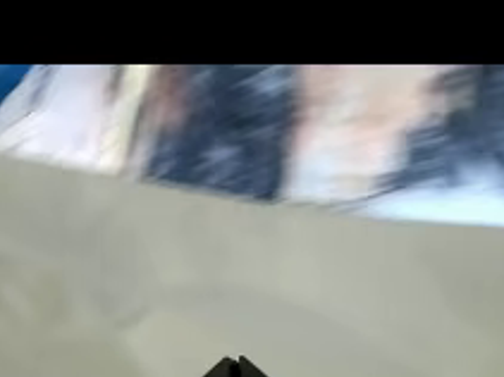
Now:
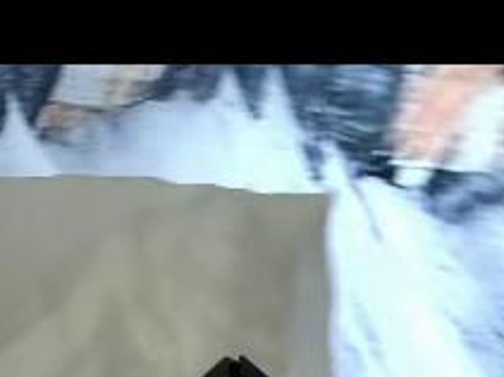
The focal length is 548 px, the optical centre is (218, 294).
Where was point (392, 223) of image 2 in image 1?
out of view
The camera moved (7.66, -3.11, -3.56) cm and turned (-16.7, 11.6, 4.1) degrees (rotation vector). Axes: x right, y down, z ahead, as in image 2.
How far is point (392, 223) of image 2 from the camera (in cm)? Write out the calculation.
Same point in image 1: out of view, so can't triangulate
Depth by eye ~ 22.8 cm
